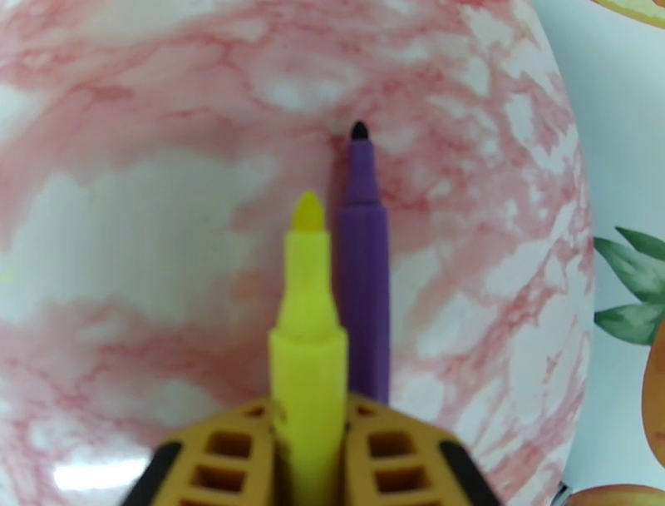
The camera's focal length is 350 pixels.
Prompt: Of the purple pen at (363, 275) and the uncapped yellow pen at (307, 333), which is a longer way from the camera?
Response: purple pen

Prompt: Say how much deeper point (530, 74) sits than point (388, 337). Give it in centimeters. Number only.
Response: 4.8

Prompt: I'm trying to figure out if point (573, 164) or point (292, 102) is closer to the camera. Which?
Response: point (292, 102)

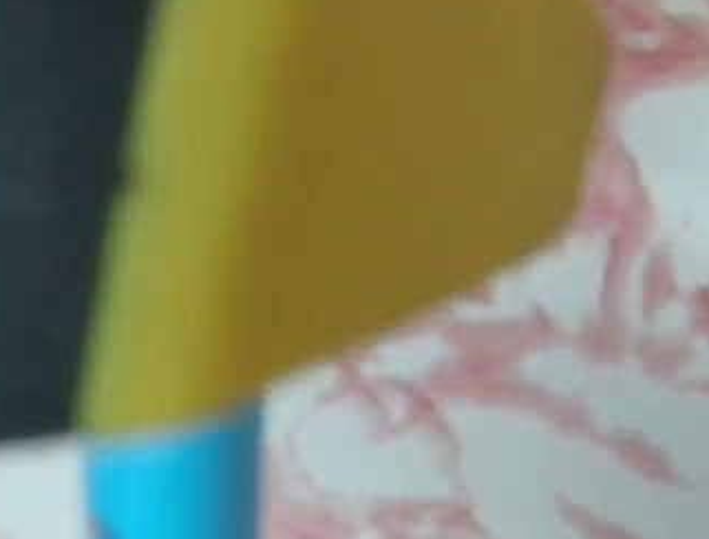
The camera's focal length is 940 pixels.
Prompt: Of point (283, 484) and point (23, 403), which is a longer way from the camera?
Response: point (283, 484)

Prompt: I'm trying to figure out if point (619, 58) or point (120, 228) is closer to the camera. Which?
Response: point (120, 228)

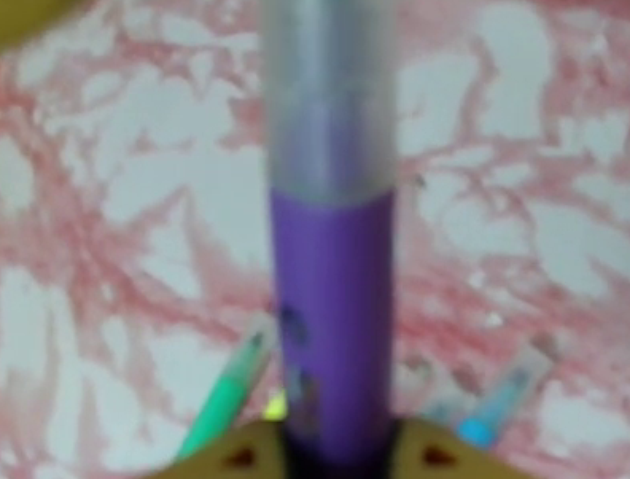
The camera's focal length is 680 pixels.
Prompt: Of the thin purple marker pen at (333, 311) and point (112, 443), which is a longer way from the camera?
Response: point (112, 443)

Prompt: I'm trying to figure out if point (336, 169) or point (113, 91) is closer to the camera. Which?
Response: point (336, 169)

